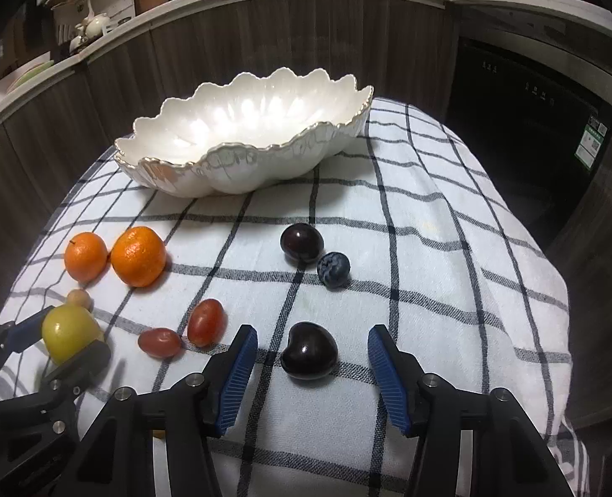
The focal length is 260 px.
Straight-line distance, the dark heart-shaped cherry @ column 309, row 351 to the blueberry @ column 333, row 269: 54 millimetres.
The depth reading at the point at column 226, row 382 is 69 millimetres.
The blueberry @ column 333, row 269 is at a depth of 150 millimetres.
